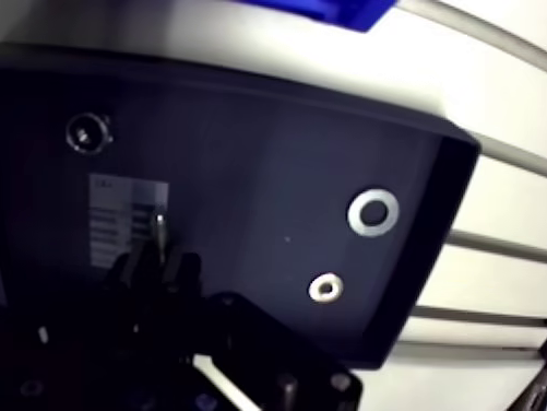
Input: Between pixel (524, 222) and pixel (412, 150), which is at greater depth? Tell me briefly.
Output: Of pixel (524, 222) and pixel (412, 150), the one farther from the camera is pixel (524, 222).
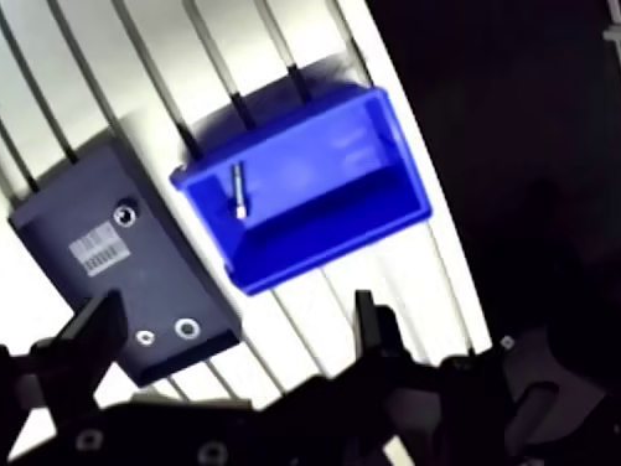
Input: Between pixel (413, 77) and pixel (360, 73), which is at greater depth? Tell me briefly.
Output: Of pixel (413, 77) and pixel (360, 73), the one farther from the camera is pixel (413, 77).
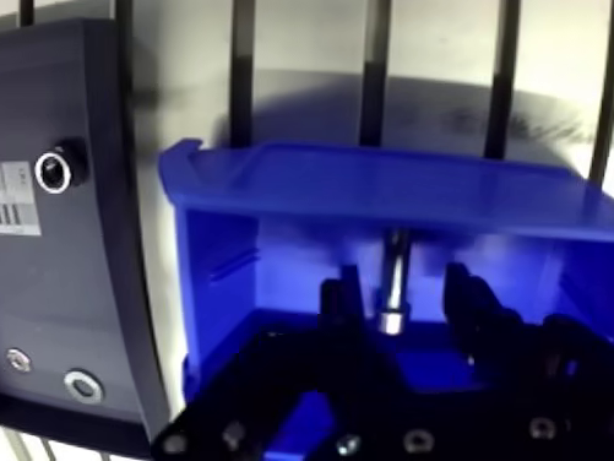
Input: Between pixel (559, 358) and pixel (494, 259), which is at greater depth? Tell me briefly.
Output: Of pixel (559, 358) and pixel (494, 259), the one farther from the camera is pixel (494, 259).
